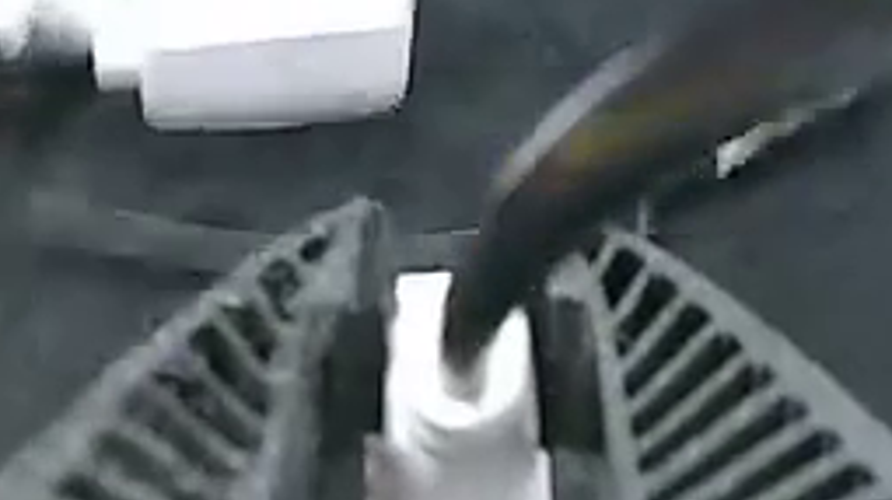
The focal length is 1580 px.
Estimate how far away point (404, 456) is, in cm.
11.8
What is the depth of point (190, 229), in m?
0.278
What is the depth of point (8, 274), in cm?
26.8
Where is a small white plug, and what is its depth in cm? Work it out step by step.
Position in the image: (456, 459)
Opposite edges: (379, 431), (540, 431)
Size in the image = 540 - 379 = 161 px
Physical size ≈ 1.2 cm
Depth = focal length · physical size / size in the image = 1580 · 1.2 / 161 = 11.8 cm
